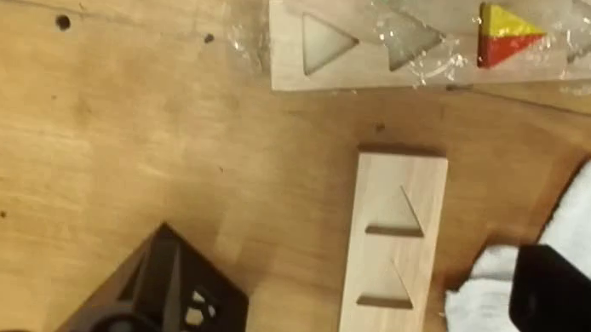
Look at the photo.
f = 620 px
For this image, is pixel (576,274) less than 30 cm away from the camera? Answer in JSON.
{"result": true}
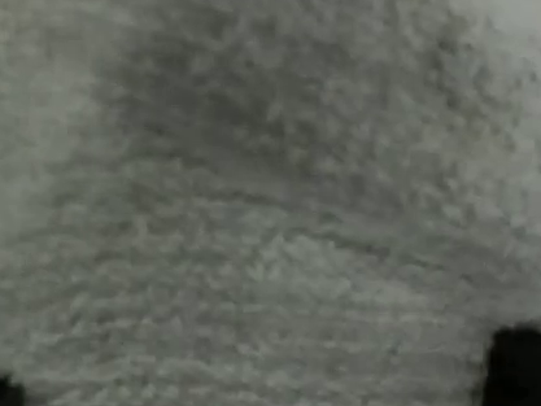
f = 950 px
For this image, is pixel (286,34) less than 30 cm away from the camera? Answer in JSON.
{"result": true}
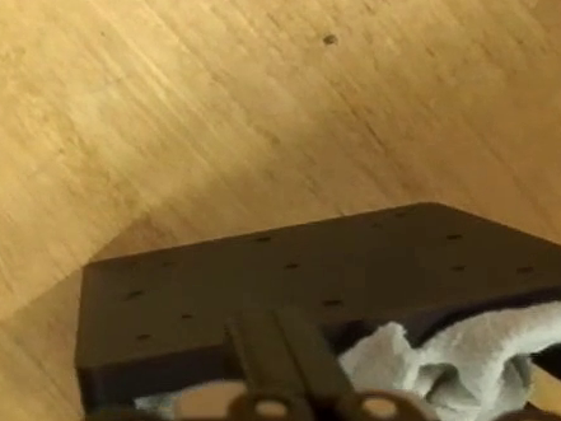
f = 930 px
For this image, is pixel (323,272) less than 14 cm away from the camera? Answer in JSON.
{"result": false}
